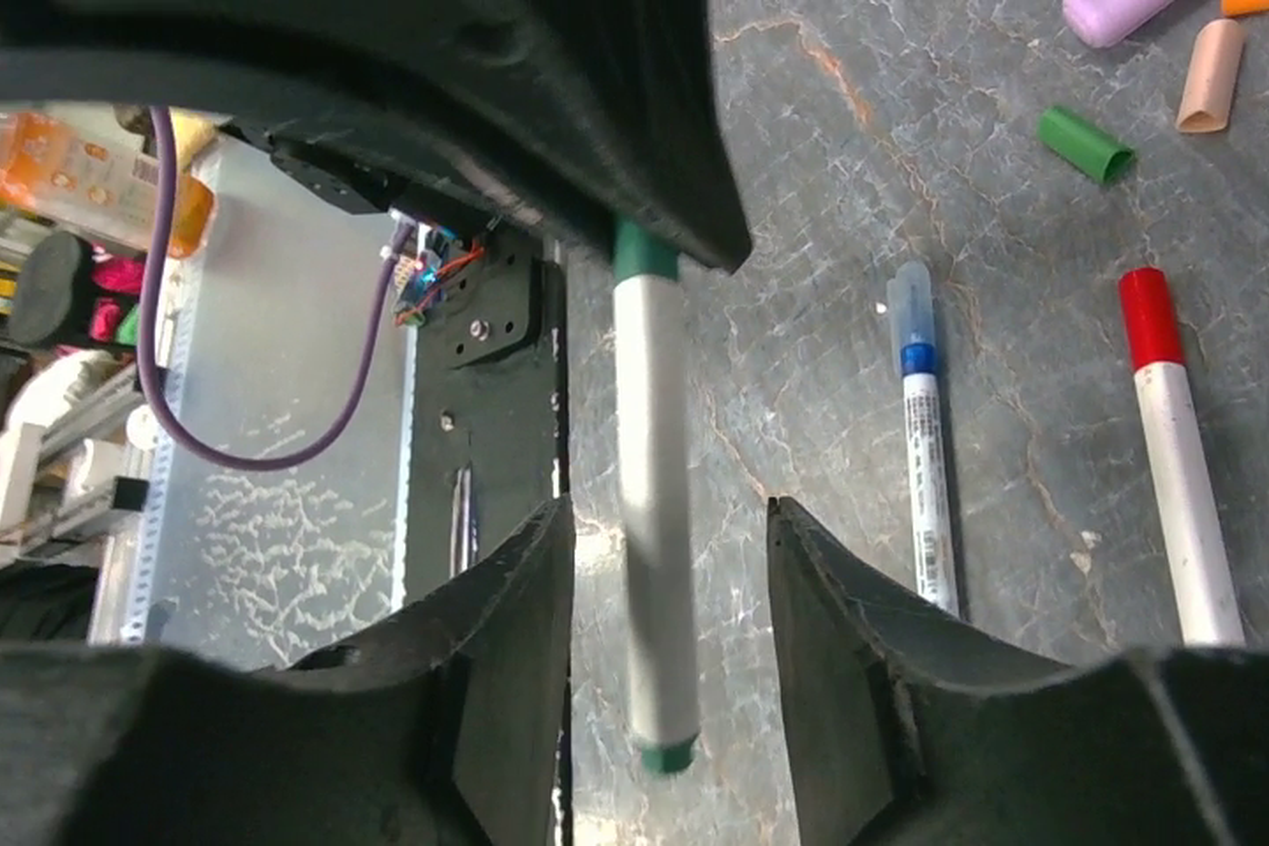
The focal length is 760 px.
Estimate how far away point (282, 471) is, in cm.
52.2
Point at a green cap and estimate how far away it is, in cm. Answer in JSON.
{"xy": [1076, 140], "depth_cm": 24.2}
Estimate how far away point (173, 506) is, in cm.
62.4
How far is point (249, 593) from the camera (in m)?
0.513
